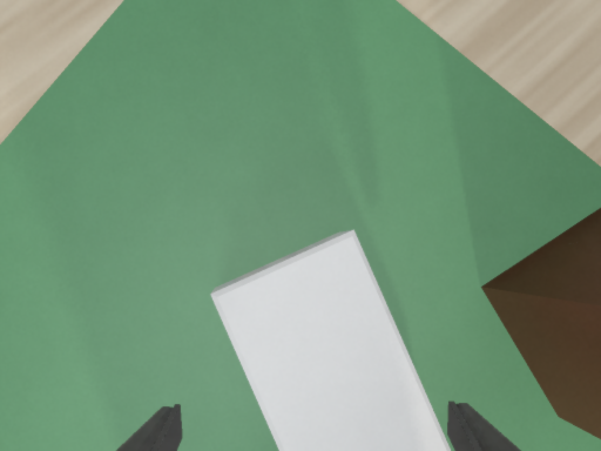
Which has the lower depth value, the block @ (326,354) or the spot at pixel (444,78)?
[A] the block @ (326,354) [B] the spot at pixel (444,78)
A
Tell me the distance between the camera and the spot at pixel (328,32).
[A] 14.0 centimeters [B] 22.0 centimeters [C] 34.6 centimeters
A
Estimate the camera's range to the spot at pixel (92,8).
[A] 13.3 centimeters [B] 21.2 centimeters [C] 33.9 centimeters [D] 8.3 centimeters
A
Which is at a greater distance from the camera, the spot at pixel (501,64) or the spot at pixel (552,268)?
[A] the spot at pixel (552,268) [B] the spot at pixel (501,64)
B
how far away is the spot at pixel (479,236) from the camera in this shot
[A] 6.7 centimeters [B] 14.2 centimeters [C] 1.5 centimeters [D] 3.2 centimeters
B
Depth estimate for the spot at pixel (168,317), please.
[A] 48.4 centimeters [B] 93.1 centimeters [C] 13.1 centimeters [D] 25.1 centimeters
C
